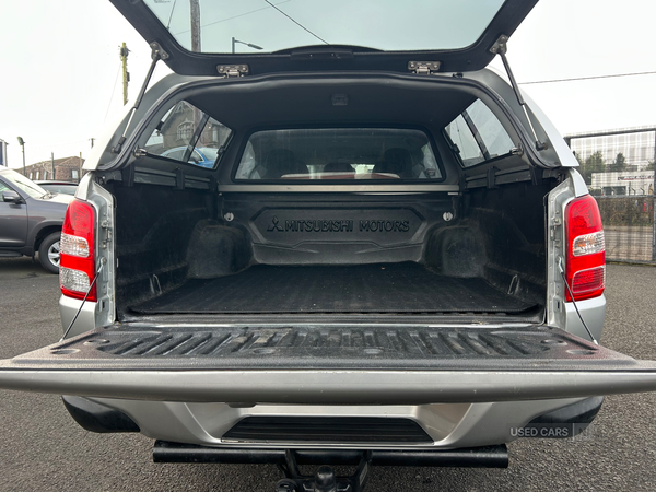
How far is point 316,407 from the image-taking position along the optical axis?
1.46 metres

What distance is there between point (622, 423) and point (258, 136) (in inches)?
123

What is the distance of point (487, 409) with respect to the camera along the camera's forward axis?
138cm

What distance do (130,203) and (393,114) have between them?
198 cm

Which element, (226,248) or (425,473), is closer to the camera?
(425,473)

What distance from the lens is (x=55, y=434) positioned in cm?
240

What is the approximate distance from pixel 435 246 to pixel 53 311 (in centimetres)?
431

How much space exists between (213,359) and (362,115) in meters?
2.42

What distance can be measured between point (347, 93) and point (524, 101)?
109 cm

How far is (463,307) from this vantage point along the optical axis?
6.85 feet

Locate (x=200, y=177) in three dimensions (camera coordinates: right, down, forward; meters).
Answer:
(-0.91, -0.49, 3.16)

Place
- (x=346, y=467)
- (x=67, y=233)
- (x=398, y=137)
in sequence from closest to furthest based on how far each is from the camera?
(x=67, y=233) < (x=346, y=467) < (x=398, y=137)

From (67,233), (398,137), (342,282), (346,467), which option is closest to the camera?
(67,233)

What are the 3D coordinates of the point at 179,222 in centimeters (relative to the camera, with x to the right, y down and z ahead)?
(-94, -15, 281)

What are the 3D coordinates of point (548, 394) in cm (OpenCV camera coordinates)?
(60, 41, 121)

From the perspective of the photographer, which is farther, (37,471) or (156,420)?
(37,471)

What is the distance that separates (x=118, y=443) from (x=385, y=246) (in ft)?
7.24

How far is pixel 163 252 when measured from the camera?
2.53 meters

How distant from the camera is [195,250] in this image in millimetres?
3047

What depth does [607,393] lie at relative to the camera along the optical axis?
4.03 feet

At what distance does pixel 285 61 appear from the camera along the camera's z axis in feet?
7.11

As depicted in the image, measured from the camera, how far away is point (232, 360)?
1290 millimetres

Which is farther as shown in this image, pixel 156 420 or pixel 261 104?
pixel 261 104
